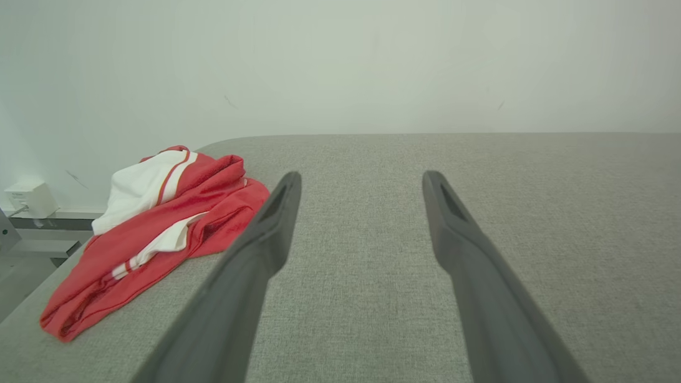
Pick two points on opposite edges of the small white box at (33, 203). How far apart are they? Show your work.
Physical size ≈ 10.9 cm
Opposite edges: (21, 180), (42, 218)
Size in pixels = √((42 − 21)² + (218 − 180)²) = 43 px
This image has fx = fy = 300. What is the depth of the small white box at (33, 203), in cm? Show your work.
Depth = focal length × physical size / size in pixels = 300 × 10.9 / 43 = 76.0 cm
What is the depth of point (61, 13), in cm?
57.4
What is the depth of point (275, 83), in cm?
62.6
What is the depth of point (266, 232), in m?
0.077
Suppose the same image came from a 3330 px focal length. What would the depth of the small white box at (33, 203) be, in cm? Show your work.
Depth = focal length × physical size / size in pixels = 3330 × 10.9 / 43 = 844.1 cm
